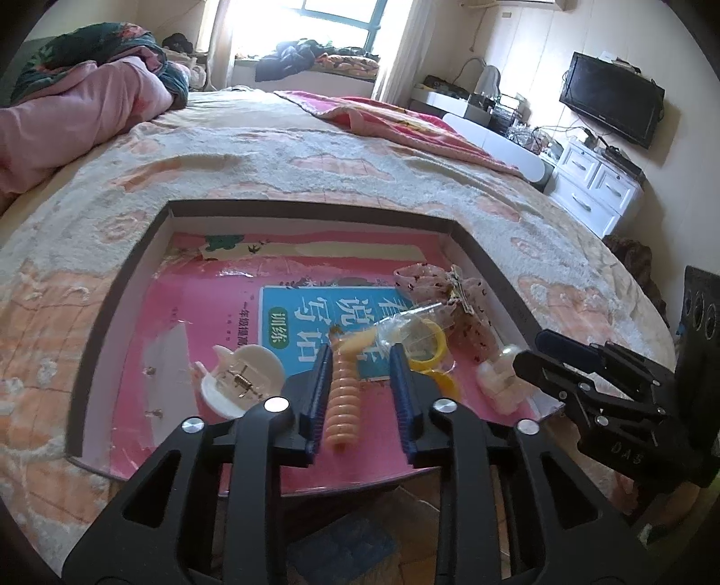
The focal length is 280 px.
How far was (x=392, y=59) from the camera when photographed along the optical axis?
1996 millimetres

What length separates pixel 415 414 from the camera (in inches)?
2.89

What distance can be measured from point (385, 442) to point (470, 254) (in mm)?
207

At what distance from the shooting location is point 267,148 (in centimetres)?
44.3

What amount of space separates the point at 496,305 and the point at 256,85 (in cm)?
270.3

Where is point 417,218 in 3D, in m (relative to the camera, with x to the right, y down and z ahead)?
(0.062, -0.072, 0.284)

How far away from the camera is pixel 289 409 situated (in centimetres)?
7.5

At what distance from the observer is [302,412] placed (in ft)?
0.245

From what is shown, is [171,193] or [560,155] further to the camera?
[560,155]

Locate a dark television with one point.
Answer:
(612,104)

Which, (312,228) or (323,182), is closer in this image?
(312,228)

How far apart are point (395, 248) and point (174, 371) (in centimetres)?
22.9

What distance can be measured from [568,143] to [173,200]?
6.323 ft

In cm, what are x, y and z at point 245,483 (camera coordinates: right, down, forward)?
(-2.5, 4.3, 4.6)

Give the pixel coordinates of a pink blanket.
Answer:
(405, 121)

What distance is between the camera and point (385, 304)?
0.216 m

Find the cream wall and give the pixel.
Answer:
(531,41)

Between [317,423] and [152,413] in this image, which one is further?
[152,413]

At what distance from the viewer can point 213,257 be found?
21.6cm

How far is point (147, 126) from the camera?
0.429 metres

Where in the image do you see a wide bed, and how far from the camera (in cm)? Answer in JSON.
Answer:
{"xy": [279, 148], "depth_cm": 44.7}
